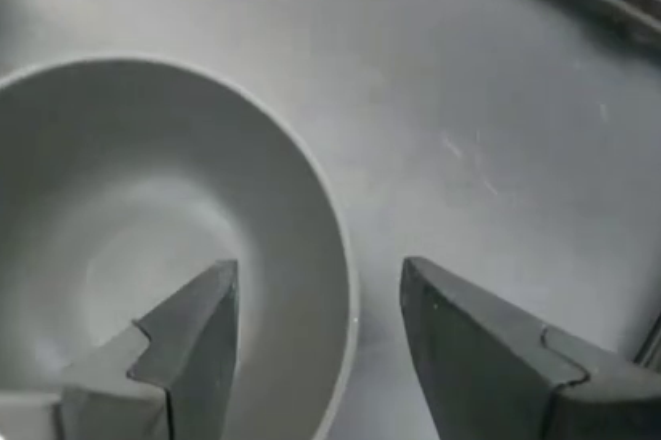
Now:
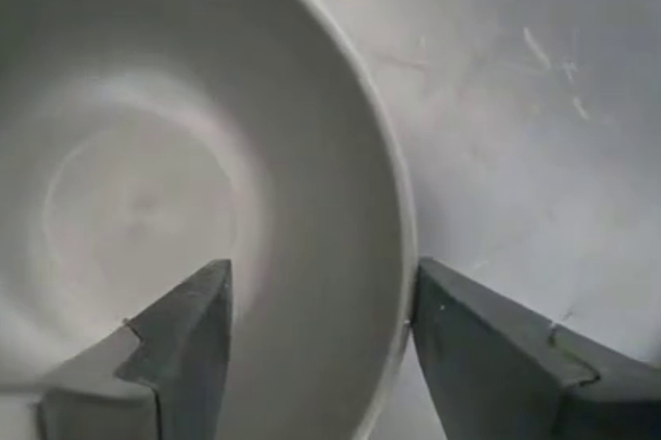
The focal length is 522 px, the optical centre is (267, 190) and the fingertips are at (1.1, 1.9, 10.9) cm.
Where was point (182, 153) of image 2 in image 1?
[191, 234]
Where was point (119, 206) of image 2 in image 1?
[145, 277]
